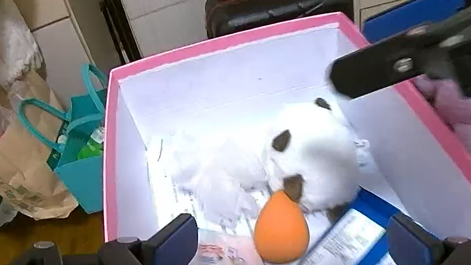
[request] Fingers open to 2.9 in. Is the smooth matt orange sponge narrow enough for them? Return a boolean.
[reply] true
[request] Considering only horizontal position, should the fluffy white plush toy be moved right or left to be centred in the frame?
[reply] left
[request] To land on the box at <438, 128>, should the smooth matt orange sponge move up or down on screen?
[reply] up
[request] Left or right: in which direction does the box at <438, 128> need to move to be horizontally centred, with the camera kept still?
[reply] left
